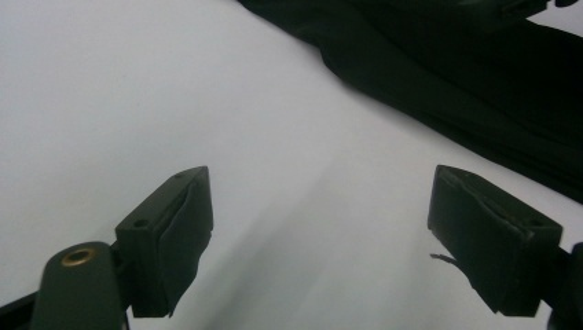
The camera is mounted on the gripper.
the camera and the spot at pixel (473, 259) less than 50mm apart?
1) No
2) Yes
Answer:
1)
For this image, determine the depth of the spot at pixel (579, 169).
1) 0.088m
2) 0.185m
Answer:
2)
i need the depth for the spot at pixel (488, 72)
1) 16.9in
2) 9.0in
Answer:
2)
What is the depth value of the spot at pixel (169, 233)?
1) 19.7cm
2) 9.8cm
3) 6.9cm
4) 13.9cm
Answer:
3)
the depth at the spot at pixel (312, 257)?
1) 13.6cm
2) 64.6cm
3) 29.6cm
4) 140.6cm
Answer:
1)
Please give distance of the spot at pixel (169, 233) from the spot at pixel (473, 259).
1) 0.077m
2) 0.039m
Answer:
1)
